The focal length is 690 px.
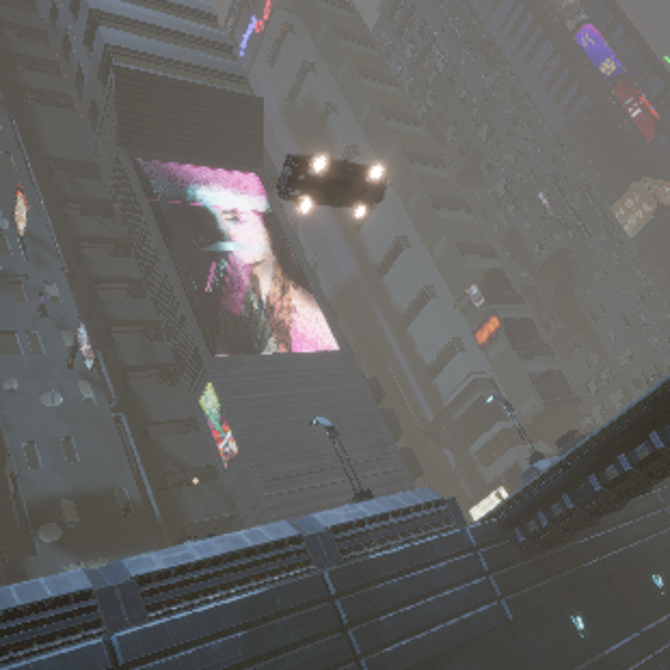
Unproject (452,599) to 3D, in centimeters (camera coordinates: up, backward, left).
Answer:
(-865, -2121, -381)

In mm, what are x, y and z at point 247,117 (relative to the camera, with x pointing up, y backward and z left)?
(13474, -49245, 5130)

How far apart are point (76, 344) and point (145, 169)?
38.8 m

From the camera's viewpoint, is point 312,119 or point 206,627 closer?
point 206,627

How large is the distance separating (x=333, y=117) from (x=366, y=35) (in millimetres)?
14908

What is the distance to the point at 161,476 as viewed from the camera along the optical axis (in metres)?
36.3

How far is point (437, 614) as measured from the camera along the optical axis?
20.6 m

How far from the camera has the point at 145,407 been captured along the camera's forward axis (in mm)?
38054

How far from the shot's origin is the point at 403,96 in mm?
80374

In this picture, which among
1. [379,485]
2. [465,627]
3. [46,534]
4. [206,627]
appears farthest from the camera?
[379,485]

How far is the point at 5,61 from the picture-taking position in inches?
2025

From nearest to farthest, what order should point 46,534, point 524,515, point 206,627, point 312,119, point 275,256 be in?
1. point 206,627
2. point 524,515
3. point 46,534
4. point 275,256
5. point 312,119

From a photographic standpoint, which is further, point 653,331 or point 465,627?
point 653,331

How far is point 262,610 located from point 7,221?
94.4 feet

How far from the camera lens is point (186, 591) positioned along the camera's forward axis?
1855 centimetres

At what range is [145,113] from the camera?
45804mm

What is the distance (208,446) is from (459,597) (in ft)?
65.4

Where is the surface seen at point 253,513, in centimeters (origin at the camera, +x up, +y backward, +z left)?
(-900, -3449, 391)

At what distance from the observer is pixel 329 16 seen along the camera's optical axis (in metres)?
83.3

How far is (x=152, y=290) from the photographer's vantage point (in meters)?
42.7

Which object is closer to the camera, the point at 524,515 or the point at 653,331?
the point at 524,515

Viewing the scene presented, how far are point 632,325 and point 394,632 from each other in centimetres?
5819

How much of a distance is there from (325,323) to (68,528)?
65.4ft
